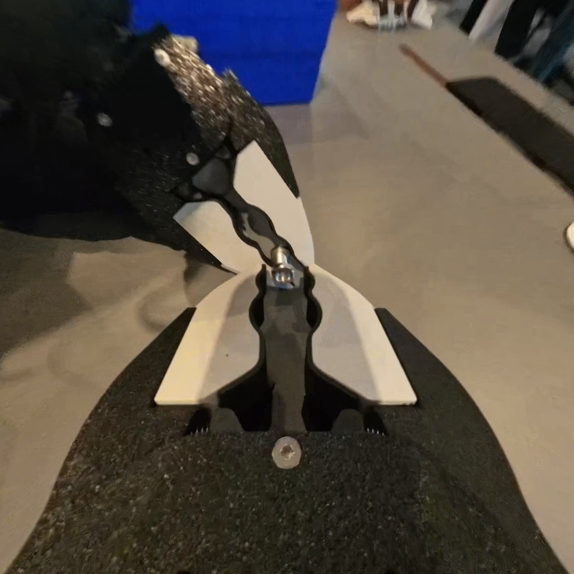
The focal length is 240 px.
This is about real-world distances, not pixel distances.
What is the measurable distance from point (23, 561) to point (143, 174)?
0.14m

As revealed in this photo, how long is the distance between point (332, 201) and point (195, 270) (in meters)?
0.14

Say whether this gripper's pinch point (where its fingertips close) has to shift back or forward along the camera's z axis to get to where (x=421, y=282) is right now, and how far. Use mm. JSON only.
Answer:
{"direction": "forward", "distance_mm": 60}

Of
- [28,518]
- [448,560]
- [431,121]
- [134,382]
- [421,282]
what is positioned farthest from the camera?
[431,121]

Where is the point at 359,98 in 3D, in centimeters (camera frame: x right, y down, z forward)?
(9.9, -25.5, 32.6)

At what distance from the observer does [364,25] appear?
0.44 metres

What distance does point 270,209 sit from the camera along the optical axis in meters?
0.15

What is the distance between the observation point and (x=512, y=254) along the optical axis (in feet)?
0.73

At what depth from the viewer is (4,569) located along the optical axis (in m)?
0.11

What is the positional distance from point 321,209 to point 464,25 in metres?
2.48

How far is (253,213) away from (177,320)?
0.16 meters

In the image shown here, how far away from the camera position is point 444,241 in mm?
225

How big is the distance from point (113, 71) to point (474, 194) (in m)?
0.32

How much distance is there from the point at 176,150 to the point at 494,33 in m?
2.99

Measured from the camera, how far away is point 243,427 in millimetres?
146

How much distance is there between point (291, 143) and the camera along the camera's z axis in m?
0.27

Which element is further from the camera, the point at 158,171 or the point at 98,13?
the point at 158,171

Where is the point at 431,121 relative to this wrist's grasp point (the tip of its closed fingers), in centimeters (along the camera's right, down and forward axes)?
(18.9, -20.7, 17.3)

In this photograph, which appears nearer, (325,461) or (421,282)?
(325,461)

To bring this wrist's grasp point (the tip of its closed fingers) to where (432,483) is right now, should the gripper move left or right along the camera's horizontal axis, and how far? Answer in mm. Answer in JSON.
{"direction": "right", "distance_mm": 27}

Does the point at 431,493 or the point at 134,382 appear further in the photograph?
the point at 134,382

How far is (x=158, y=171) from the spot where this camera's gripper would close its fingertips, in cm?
8.8

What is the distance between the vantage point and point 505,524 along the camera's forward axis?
0.139 feet

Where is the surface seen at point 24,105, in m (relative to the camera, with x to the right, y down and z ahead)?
(-0.166, -0.114, 0.152)

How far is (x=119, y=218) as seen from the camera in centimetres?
20.7

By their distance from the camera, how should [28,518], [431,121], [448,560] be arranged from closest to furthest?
[448,560], [28,518], [431,121]

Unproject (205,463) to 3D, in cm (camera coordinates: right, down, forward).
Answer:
(-1.6, 3.4, 4.7)
